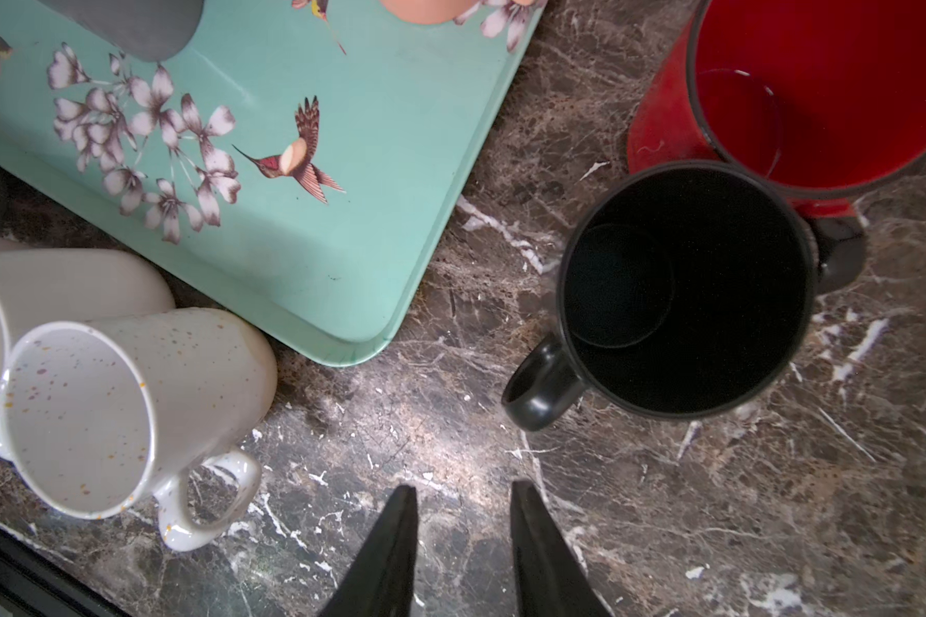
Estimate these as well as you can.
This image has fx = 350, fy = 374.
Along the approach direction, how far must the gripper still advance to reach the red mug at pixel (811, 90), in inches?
4.9
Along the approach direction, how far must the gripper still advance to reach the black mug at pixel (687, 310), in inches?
3.8
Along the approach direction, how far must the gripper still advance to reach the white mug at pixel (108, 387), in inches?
4.1
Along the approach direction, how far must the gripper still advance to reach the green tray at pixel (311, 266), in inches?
6.3
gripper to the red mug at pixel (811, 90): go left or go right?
right
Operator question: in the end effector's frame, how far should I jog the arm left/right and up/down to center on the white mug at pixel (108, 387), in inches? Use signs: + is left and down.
[8.3, 1.9]
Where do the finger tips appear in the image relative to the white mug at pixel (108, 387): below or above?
below
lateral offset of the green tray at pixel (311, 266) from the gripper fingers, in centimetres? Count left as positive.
10.1
